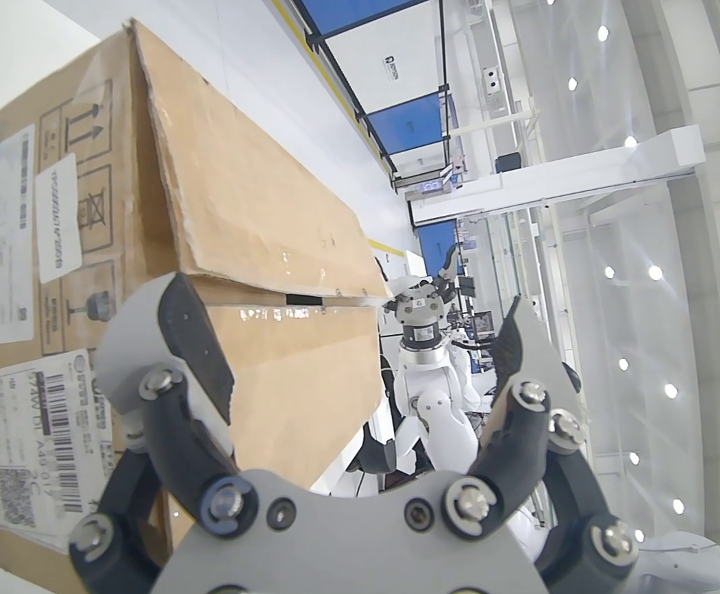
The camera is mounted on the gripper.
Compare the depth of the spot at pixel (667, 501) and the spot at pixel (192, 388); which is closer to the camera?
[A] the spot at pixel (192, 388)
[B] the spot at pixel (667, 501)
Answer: [A]
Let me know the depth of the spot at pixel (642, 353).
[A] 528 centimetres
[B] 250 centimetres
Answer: [A]
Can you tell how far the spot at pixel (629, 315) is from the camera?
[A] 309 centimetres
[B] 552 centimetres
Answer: [B]
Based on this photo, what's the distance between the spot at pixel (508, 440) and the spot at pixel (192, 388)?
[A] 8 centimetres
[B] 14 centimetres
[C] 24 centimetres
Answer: [A]
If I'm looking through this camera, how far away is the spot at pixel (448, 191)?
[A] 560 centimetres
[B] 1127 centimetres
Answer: [A]
